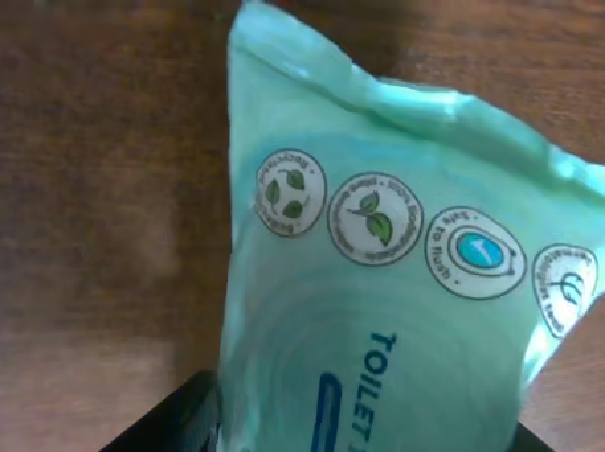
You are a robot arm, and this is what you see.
### which way to nudge the arm for the teal packet, left or right
A. left B. right
B.

### Tell me the up/down offset of the teal packet relative to the end effector's line of sight in the wrist image.
A. 4.1 centimetres down B. 4.1 centimetres up
B.

